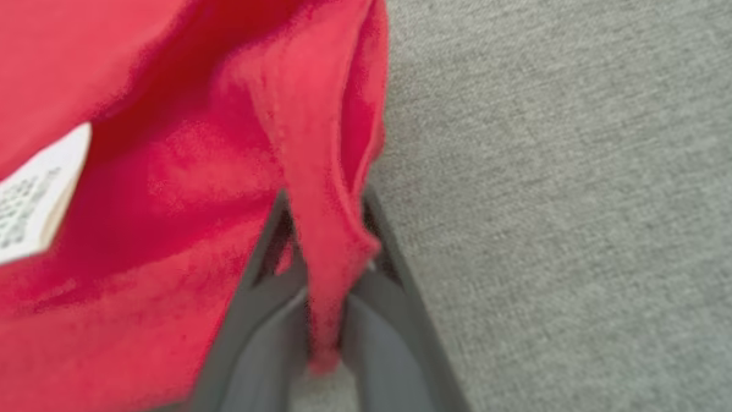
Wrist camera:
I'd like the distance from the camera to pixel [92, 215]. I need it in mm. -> 133 millimeters
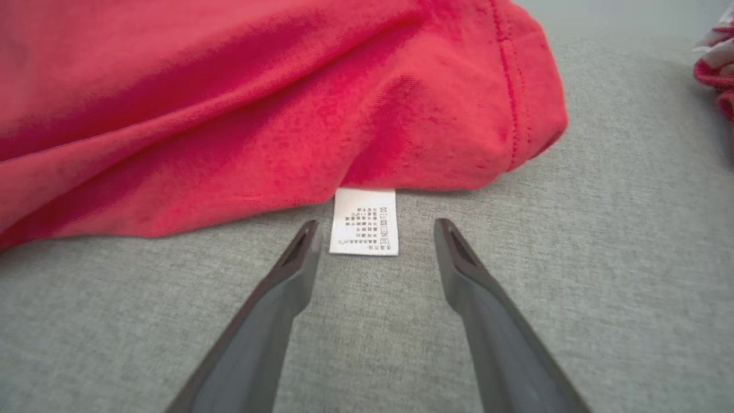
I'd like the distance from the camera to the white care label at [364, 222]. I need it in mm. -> 115 millimeters
